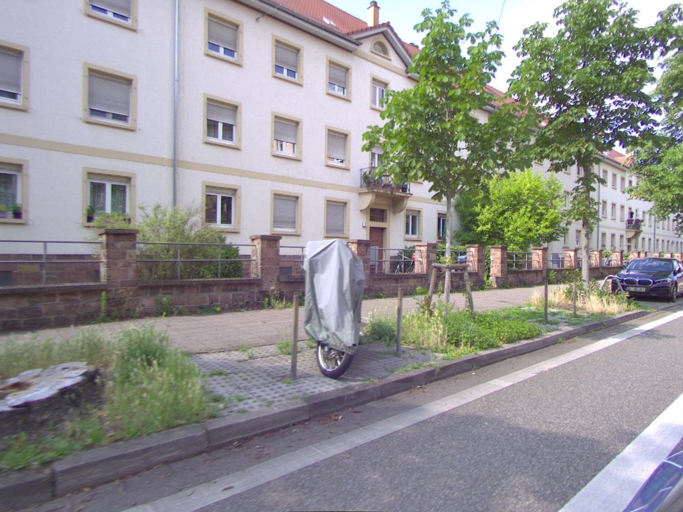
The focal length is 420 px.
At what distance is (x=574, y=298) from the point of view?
1162 centimetres

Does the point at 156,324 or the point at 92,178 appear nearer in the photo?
the point at 156,324

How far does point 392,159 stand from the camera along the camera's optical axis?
708 centimetres

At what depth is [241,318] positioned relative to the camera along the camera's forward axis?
317 inches

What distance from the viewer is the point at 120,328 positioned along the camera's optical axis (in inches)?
271

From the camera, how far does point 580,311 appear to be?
10614mm

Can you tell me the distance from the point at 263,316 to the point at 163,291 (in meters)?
1.94

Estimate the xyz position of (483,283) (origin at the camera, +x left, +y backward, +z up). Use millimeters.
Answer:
(-5075, -15242, -938)

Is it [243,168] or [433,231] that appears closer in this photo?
[243,168]

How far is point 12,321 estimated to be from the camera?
6.52m

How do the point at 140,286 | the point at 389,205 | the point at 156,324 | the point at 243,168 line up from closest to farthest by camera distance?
the point at 156,324, the point at 140,286, the point at 243,168, the point at 389,205

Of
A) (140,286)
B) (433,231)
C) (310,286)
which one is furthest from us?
(433,231)

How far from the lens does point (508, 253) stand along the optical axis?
17.6 m

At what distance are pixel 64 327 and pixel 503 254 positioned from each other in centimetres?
1440

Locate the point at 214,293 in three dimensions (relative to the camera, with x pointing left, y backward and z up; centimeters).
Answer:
(262, -872, -74)

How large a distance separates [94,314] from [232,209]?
8.68m

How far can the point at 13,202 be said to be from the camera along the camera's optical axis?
37.4ft

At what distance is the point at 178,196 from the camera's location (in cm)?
1414

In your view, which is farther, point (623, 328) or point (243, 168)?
point (243, 168)

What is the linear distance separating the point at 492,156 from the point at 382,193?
13.3 m

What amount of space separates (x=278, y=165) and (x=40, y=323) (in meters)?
11.1

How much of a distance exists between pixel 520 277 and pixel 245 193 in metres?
11.2

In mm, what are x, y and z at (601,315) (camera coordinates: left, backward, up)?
(-5949, -9771, -1316)
